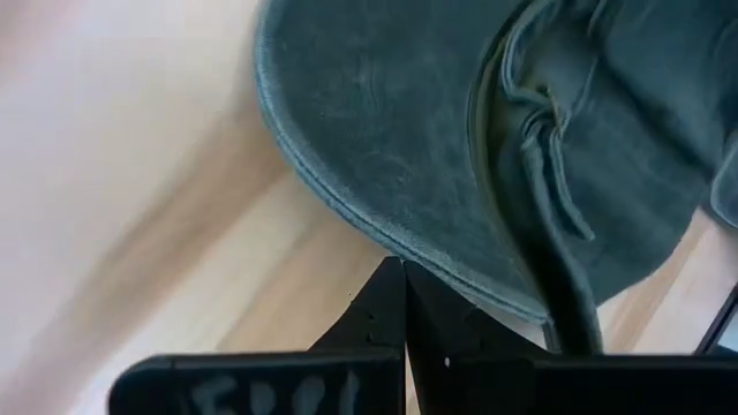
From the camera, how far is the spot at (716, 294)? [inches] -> Maybe 9.9 in.
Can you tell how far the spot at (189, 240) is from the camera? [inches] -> 4.7 in or so.
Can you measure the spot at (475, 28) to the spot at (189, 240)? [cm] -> Around 12.8 cm, point to point.
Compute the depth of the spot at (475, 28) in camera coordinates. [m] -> Maybe 0.142 m.
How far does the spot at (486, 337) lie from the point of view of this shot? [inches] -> The depth is 2.5 in.
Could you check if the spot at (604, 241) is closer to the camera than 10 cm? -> No
